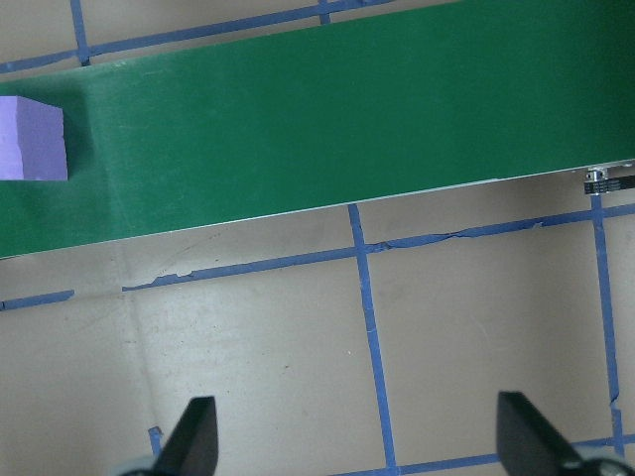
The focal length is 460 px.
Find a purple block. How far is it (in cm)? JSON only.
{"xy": [32, 124], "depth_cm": 36.6}
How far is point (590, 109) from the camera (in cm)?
38.3
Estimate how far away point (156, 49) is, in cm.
45.5
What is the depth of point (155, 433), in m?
0.497
